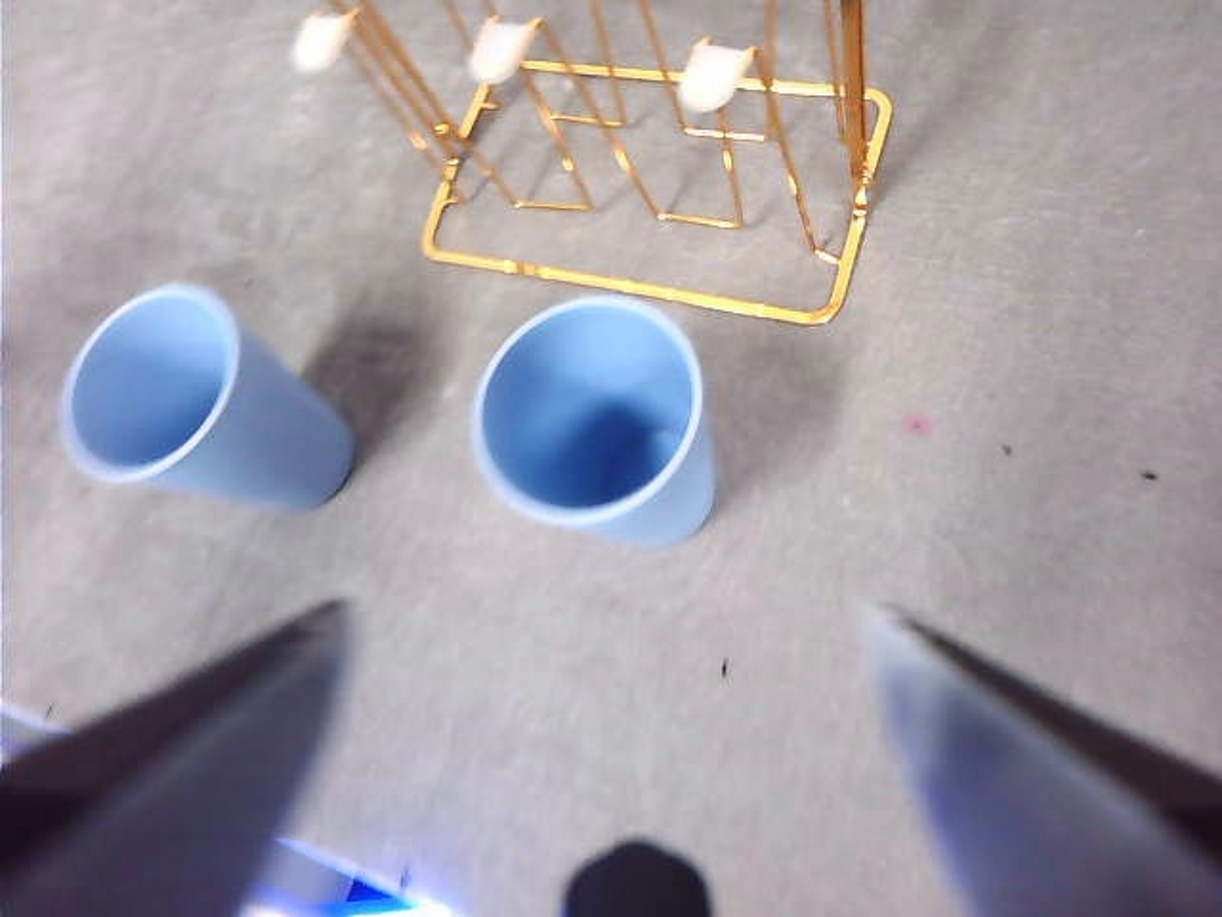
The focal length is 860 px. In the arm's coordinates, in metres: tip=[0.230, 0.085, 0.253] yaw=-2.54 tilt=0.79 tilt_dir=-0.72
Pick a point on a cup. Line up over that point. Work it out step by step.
Cup: pixel (176, 402)
Where the gripper would land: (762, 740)
Offset right in the image ≈ -0.259 m
Offset up in the image ≈ 0.149 m
Image right, in the arm's axes = (cos(yaw), sin(yaw)) = (cos(-2.54), sin(-2.54)) = (-0.824, -0.566)
Image up, in the arm's axes = (-sin(yaw), cos(yaw)) = (0.566, -0.824)
Move = offset right · image right + offset up · image up = -0.259 · (-0.824, -0.566) + 0.149 · (0.566, -0.824) = (0.298, 0.024) m
Goal = tip + move = (0.230, 0.085) + (0.298, 0.024) = (0.528, 0.109) m
Distance to move = √(0.298² + 0.024²) = 0.299 m
Already lined up (within 0.02 m)? 0.299 ≥ 0.02, so no
